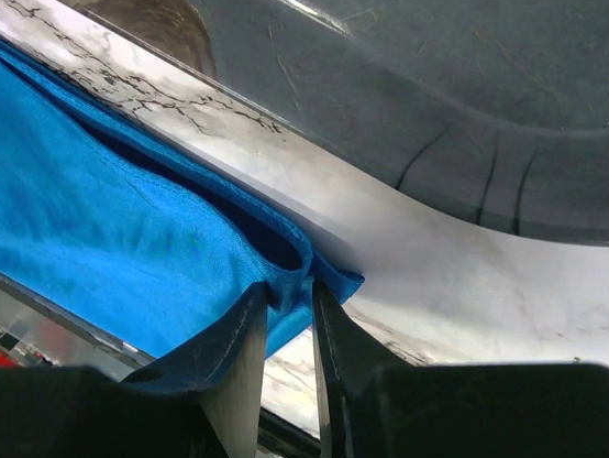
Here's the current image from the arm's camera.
What's the distance from my viewpoint to the spot at pixel 234,177? Answer in a sentence.
=> The camera is 13.2 centimeters from the spot at pixel 234,177.
How far does the spot at pixel 291,329 lie from the point of view of this shot? Answer in a sentence.
=> It's about 17.2 centimeters away.
Give me the range from the camera to the spot at pixel 363,108. Tell me briefly.
=> 7.7 centimeters from the camera.
I'm trying to tell which is farther from the camera, the spot at pixel 488,253 or the spot at pixel 277,193. Answer in a sentence.
=> My answer is the spot at pixel 277,193.
Depth estimate for the spot at pixel 489,50, please. Tell me briefly.
=> Approximately 6.9 centimeters.
Give the depth of the spot at pixel 332,104 relative to the camera. Answer in a sentence.
=> I'd say 7.7 centimeters.
How far is the spot at pixel 488,253 away from the spot at pixel 363,108? Tell me briefly.
=> Just about 5.5 centimeters.
